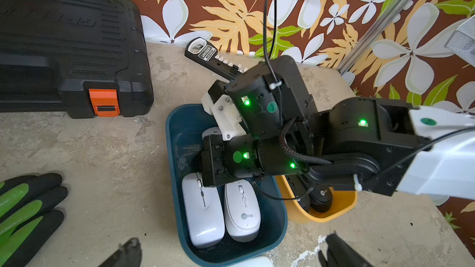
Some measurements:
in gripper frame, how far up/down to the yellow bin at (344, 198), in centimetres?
It's 18.5 centimetres down.

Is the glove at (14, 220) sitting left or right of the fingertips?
From what I can see, left.

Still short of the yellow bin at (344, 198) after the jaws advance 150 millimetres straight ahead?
Yes

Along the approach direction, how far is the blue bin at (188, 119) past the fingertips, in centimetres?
26.7 centimetres.

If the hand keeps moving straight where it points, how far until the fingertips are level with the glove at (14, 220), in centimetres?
Approximately 9.2 centimetres.

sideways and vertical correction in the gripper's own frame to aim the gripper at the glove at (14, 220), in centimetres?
The sideways and vertical offset from the gripper's axis to the glove at (14, 220) is 25.5 centimetres left and 8.6 centimetres down.

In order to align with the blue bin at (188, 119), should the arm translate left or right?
left

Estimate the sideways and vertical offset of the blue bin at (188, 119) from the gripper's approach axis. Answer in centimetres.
It's 8.9 centimetres left and 3.8 centimetres down in the gripper's frame.

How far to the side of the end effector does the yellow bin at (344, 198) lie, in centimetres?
That's 22.1 centimetres right.

